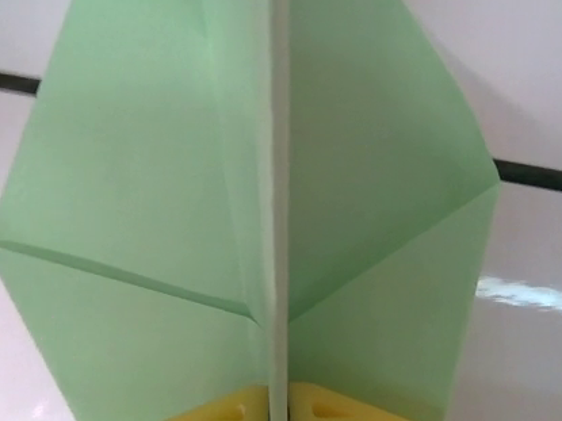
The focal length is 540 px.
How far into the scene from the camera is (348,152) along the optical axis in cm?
10.3

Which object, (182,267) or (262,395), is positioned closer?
(262,395)

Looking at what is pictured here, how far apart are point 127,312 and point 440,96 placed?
7.4 centimetres

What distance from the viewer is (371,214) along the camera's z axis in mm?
102

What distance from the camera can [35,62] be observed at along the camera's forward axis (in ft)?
0.363

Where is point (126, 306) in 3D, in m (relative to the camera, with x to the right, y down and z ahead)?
(-0.031, 0.019, 0.105)

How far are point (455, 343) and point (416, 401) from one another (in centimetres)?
1.3

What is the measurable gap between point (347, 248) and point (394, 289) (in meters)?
0.012

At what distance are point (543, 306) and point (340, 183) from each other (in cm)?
4.4

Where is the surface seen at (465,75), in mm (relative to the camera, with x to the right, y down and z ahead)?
(35, -26, 102)

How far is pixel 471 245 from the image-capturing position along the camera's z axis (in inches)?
3.97

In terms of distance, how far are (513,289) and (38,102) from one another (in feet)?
0.331

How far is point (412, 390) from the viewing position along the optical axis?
3.96 inches

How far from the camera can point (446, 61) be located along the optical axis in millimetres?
102

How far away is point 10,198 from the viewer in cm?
11.0

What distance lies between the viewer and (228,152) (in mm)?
105

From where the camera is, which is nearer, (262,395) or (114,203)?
(262,395)

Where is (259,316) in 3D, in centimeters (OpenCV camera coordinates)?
(-0.4, 2.1, 10.4)

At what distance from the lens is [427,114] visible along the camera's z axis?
0.102m

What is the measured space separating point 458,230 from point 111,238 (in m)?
0.067
